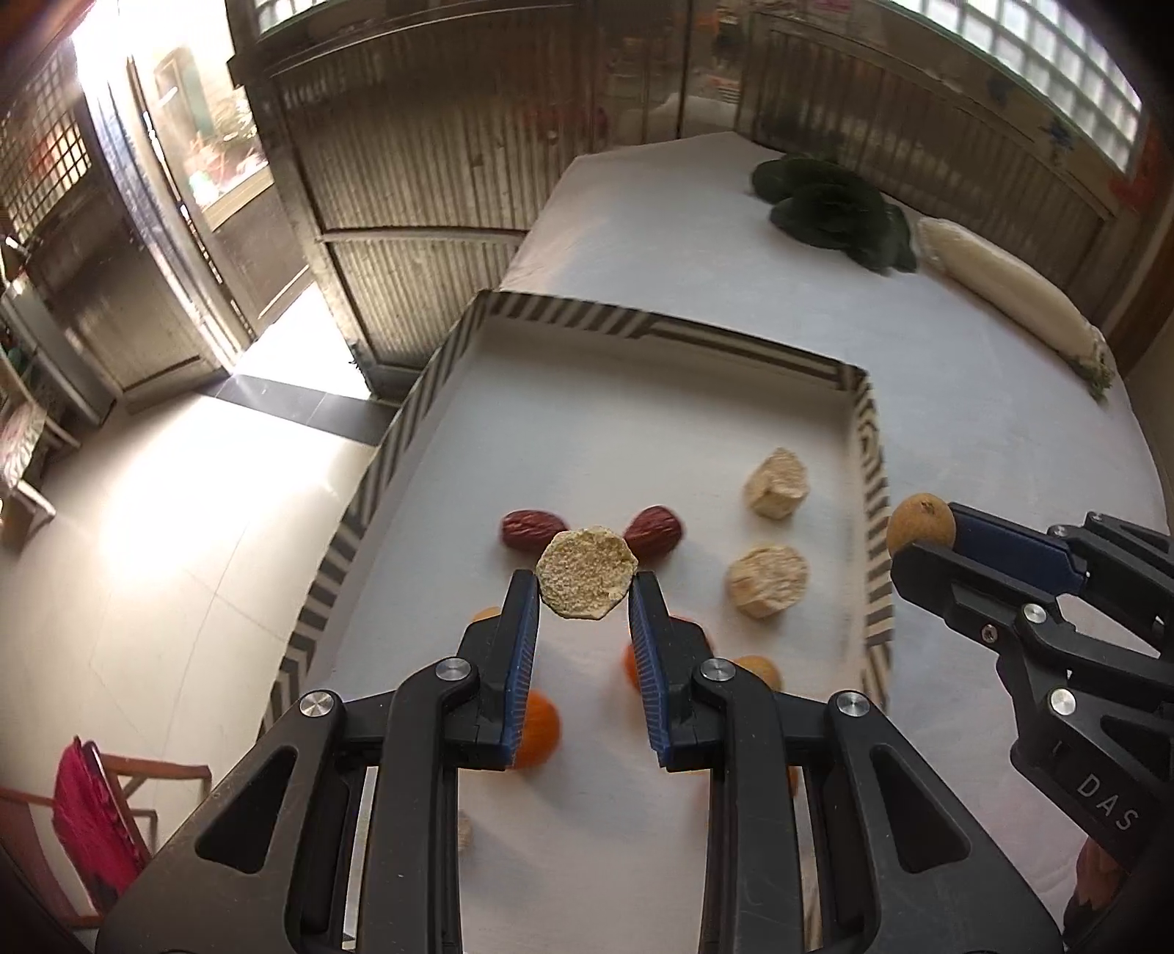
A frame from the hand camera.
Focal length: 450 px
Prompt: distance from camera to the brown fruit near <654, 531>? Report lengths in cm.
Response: 18.4 centimeters

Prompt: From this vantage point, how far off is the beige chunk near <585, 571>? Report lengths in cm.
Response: 11.9 centimeters

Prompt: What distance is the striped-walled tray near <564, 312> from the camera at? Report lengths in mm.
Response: 238 millimeters

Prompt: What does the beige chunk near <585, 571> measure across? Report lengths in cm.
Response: 2.5 centimeters

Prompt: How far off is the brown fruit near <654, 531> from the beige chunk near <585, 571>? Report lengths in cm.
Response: 7.1 centimeters

